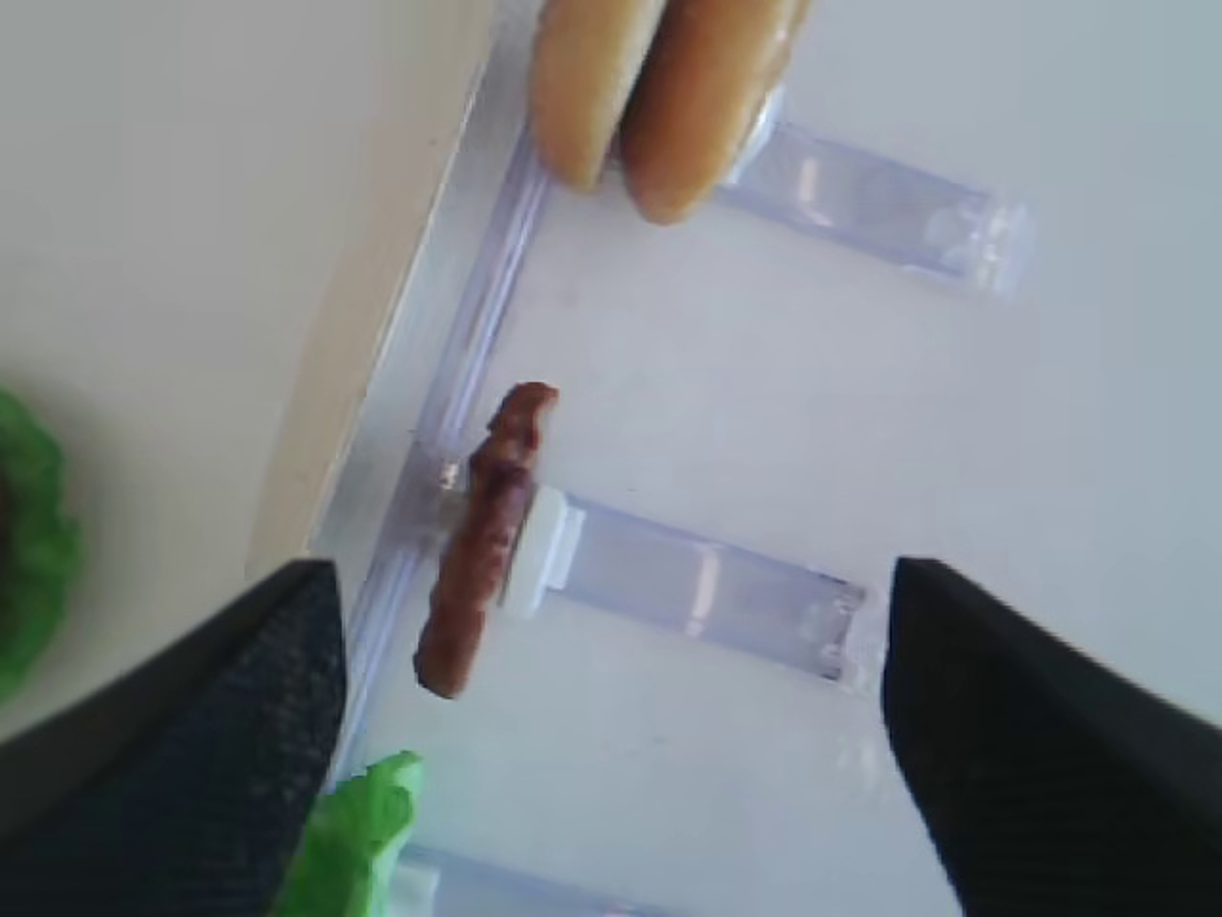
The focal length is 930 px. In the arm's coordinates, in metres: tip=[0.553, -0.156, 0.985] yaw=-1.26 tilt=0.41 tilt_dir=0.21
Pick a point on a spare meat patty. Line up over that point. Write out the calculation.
Spare meat patty: pixel (480, 545)
Going straight down, the gripper lands at: (584, 516)
Gap right in the image: about -0.028 m
Gap up in the image: about -0.001 m
Image right, in the arm's axes = (cos(yaw), sin(yaw)) = (cos(-1.26), sin(-1.26)) = (0.306, -0.952)
Image up, in the arm's axes = (-sin(yaw), cos(yaw)) = (0.952, 0.306)
Move = gap right * image right + gap up * image up = -0.028 * (0.306, -0.952) + (-0.001) * (0.952, 0.306) = (-0.010, 0.026) m
New position = tip + move = (0.553, -0.156) + (-0.010, 0.026) = (0.543, -0.130) m
Distance to move = sqrt((-0.010)^2 + 0.026^2) = 0.028 m
Already lined up (within 0.02 m)? 0.028 >= 0.02, so no
